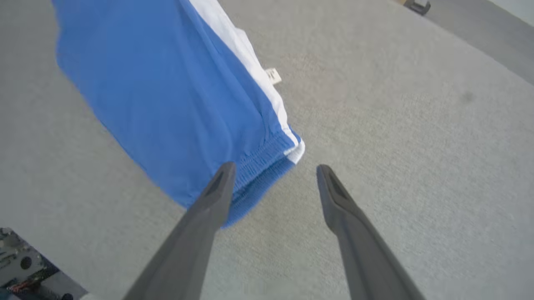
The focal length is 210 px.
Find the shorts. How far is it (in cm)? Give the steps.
Pixel: (166, 96)
Endpoints: (113, 136), (241, 29)
Apparent span = sqrt((241 - 113)^2 + (136 - 29)^2) = 167 px
Actual span ≈ 16.6 cm
Depth = focal length * actual span / apparent span = 210 * 16.6 / 167 = 20.9 cm
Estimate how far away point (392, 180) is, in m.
0.203
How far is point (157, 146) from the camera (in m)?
0.192
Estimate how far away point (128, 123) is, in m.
0.198
